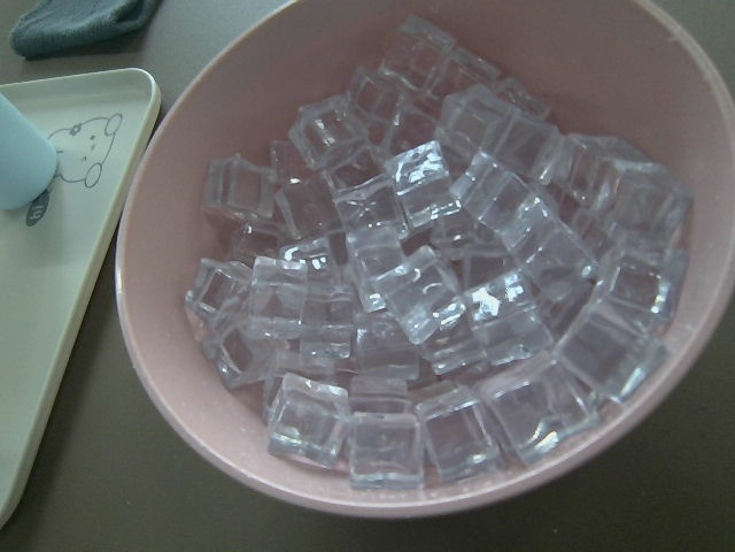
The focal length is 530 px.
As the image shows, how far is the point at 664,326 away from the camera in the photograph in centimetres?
15.1

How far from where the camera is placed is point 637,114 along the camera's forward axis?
188 mm

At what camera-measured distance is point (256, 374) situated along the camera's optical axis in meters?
0.200

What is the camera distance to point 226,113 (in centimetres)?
22.7

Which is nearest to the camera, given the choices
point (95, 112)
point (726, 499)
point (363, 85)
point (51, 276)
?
point (726, 499)

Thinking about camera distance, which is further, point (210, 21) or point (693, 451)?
point (210, 21)

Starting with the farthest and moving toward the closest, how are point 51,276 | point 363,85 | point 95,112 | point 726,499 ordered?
point 95,112, point 51,276, point 363,85, point 726,499

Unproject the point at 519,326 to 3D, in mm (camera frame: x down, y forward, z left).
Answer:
(16, 181, -51)

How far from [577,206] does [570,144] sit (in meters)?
0.023

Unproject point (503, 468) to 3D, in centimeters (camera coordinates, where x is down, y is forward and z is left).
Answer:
(5.5, 15.5, -3.9)

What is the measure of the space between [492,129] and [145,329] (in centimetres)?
15.0

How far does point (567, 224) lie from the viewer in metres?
0.195

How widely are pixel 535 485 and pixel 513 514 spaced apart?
0.097 metres

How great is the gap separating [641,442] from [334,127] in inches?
6.96

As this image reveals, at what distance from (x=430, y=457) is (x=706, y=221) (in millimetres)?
108

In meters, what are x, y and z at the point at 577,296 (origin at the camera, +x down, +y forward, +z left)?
(0.006, 0.179, -0.070)

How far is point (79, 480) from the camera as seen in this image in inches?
10.56

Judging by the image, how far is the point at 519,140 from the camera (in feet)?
0.689

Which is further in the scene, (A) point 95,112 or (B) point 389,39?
(A) point 95,112

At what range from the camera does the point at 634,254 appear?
0.555ft

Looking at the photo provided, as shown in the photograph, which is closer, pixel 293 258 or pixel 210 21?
pixel 293 258

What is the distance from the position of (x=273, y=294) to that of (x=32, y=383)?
0.188m

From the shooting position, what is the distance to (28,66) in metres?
0.430
